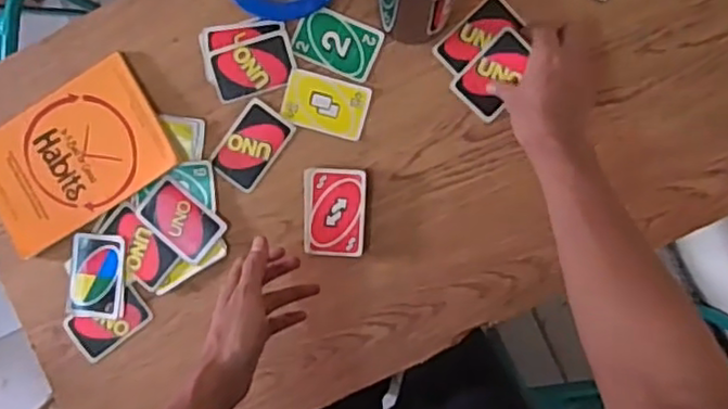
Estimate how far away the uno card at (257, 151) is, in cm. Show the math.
Opposite edges: (275, 111), (226, 180)
Actual size ≈ 8.6 cm
Size in pixels = √((275 - 226)² + (180 - 111)²) = 85 px
Focal length ≈ 700 px
Depth = focal length × actual size / size in pixels = 700 × 8.6 / 85 = 70.8 cm
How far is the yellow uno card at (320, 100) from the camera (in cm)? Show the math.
Opposite edges: (284, 93), (367, 116)
Actual size ≈ 8.7 cm
Size in pixels = √((367 - 284)² + (116 - 93)²) = 86 px
Depth = focal length × actual size / size in pixels = 700 × 8.7 / 86 = 70.8 cm
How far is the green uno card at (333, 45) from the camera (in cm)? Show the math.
Opposite edges: (296, 26), (377, 58)
Actual size ≈ 8.7 cm
Size in pixels = √((377 - 296)² + (58 - 26)²) = 87 px
Depth = focal length × actual size / size in pixels = 700 × 8.7 / 87 = 70.0 cm
